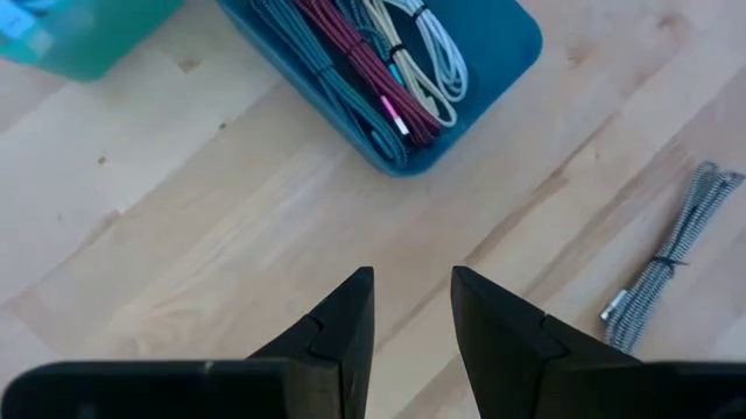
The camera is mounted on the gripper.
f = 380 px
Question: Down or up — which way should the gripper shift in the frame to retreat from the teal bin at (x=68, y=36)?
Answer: down

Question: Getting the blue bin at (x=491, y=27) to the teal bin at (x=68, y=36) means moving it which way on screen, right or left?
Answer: left

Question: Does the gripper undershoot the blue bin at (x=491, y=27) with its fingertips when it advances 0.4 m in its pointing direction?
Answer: No

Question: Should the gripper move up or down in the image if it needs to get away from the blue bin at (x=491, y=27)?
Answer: down

